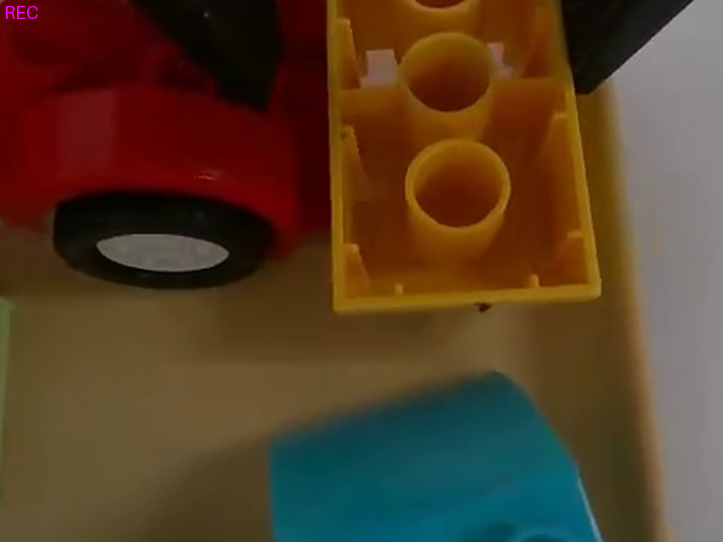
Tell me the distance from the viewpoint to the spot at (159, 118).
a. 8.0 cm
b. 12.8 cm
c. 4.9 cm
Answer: a
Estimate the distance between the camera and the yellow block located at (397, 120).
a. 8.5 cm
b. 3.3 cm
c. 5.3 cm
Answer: a
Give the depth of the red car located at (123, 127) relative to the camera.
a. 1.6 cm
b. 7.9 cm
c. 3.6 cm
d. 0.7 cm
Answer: b
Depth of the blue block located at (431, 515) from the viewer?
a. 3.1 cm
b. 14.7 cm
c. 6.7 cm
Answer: c
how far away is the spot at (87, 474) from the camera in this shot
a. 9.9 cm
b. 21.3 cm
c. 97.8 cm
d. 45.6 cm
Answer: a
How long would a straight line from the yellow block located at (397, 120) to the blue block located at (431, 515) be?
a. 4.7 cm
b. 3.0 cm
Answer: a
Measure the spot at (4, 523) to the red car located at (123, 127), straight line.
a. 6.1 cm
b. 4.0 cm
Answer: a
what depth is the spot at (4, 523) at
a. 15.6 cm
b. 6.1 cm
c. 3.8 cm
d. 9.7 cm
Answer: d
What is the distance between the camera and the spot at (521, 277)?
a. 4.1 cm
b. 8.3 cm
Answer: b
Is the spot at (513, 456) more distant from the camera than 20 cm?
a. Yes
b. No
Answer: b
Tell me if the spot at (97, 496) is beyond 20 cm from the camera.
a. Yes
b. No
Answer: b
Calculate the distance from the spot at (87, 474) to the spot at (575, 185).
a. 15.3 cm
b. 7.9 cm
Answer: b
